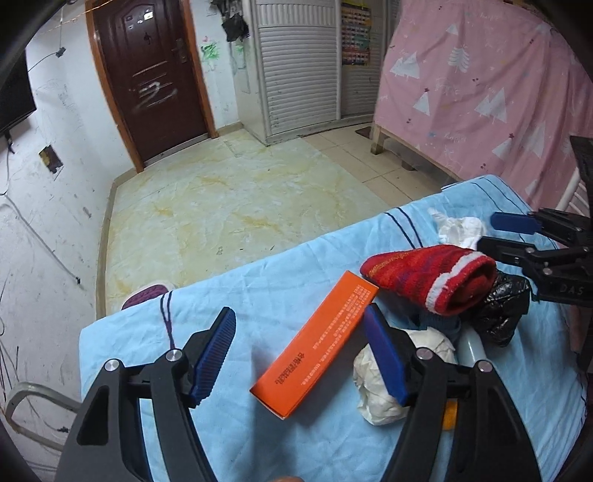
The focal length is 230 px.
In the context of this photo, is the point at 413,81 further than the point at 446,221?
Yes

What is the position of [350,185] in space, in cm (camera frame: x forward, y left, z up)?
(139.7, -34.0, 43.2)

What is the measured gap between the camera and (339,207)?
1.285 metres

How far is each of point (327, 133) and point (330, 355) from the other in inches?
83.39

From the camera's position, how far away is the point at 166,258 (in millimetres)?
1129

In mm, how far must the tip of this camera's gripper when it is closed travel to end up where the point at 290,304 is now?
20

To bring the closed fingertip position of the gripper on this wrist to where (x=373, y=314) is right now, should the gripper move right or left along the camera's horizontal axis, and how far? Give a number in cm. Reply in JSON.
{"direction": "right", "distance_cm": 3.7}

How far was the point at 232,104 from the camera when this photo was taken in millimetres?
1837

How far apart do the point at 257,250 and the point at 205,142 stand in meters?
1.513

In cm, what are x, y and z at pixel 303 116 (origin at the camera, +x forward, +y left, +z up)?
(170.6, -5.2, 117.1)

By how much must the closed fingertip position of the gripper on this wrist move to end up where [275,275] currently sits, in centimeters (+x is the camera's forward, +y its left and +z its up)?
(3.3, 1.6, 1.8)

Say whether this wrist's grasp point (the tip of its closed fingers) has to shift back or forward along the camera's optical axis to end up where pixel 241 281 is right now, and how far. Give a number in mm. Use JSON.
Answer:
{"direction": "forward", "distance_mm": 31}

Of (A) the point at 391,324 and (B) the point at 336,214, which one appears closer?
(A) the point at 391,324

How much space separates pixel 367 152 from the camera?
1645mm

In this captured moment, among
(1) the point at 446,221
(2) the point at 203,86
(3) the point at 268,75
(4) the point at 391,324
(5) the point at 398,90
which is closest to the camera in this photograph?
(4) the point at 391,324

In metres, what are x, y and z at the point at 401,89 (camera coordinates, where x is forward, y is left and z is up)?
(1.086, -0.677, 1.062)

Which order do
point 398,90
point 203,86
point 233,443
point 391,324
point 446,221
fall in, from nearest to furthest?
point 233,443
point 391,324
point 446,221
point 398,90
point 203,86

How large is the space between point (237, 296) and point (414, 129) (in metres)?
1.549

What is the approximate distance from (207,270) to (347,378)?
3.521 feet

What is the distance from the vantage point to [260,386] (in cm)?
10.1

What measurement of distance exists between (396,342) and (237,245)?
3.727 feet

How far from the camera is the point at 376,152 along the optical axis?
5.311 feet

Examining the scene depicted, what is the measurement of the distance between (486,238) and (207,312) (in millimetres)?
218

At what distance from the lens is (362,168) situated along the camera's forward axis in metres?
1.516

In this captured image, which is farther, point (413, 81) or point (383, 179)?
point (383, 179)

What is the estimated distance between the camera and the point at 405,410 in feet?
0.276

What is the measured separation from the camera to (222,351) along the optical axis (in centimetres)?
9.6
